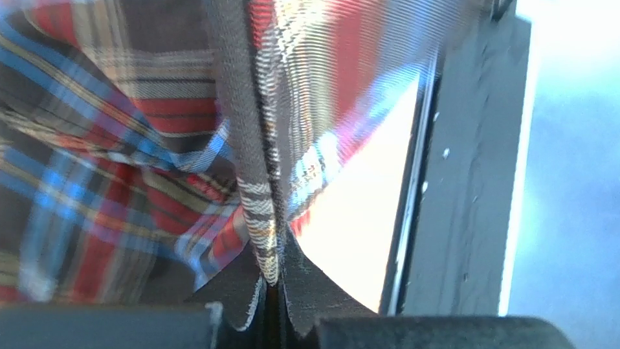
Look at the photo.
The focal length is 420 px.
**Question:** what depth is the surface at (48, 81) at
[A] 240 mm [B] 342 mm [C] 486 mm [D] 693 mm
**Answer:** A

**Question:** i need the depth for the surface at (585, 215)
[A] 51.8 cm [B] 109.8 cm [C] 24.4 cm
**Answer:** A

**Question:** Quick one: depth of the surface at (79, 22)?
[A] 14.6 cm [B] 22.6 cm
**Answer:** B

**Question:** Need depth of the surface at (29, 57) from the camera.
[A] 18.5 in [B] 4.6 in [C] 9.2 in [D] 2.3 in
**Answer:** C

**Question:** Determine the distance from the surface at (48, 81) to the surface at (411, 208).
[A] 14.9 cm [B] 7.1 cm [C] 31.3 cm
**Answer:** C

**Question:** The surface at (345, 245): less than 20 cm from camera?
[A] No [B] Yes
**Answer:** A

